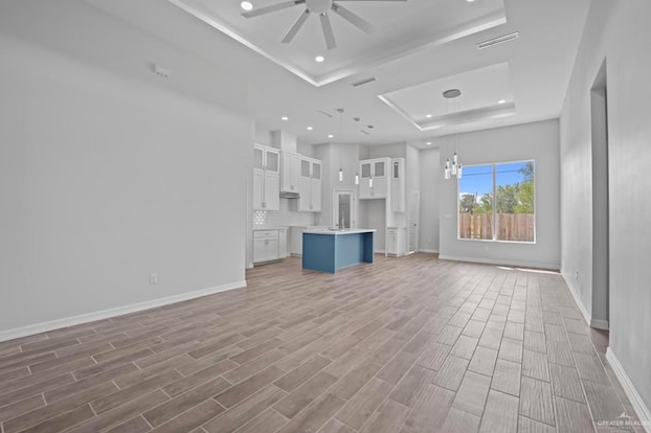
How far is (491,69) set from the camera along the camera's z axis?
187 inches

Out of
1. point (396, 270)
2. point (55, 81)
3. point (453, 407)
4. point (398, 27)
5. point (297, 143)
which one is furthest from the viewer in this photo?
point (297, 143)

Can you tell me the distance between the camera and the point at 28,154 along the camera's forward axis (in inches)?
109

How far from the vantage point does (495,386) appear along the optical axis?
2024mm

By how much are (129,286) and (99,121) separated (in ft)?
6.29

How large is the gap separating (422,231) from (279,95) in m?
6.67

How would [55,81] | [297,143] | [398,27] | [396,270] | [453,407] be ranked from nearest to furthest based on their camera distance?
[453,407]
[55,81]
[398,27]
[396,270]
[297,143]

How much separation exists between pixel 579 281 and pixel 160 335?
514cm

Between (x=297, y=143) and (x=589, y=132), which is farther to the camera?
(x=297, y=143)

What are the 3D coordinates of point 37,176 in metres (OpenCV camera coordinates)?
(-2.83, -0.39, 2.81)

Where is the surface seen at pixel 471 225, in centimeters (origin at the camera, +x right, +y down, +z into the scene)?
(388, 24, 778)

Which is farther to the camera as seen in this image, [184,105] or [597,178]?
[184,105]

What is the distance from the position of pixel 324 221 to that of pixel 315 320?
6.06 metres

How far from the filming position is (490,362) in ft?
7.77

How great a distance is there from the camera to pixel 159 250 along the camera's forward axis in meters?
3.74

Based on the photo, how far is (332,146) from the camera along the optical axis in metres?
9.17

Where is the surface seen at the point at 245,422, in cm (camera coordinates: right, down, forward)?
(-45, 115, 163)

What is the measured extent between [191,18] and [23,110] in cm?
195

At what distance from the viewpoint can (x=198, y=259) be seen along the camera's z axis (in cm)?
416

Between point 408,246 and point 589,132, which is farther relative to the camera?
point 408,246

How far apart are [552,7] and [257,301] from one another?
4921 mm

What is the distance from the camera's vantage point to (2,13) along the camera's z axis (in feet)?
8.67

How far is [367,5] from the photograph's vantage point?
3.32 meters
